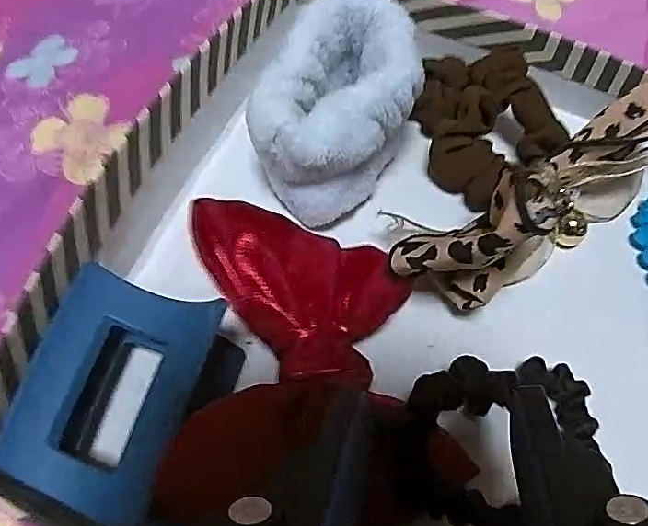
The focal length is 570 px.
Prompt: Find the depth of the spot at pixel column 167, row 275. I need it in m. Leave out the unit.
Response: 0.181

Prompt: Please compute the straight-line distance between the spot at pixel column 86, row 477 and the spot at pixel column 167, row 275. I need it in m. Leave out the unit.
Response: 0.075

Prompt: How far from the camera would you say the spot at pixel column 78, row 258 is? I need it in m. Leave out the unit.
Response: 0.153

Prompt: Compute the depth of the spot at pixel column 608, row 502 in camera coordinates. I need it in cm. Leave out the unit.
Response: 7.1

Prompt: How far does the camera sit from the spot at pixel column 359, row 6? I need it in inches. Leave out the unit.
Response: 7.3

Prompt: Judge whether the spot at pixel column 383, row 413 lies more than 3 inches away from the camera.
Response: yes

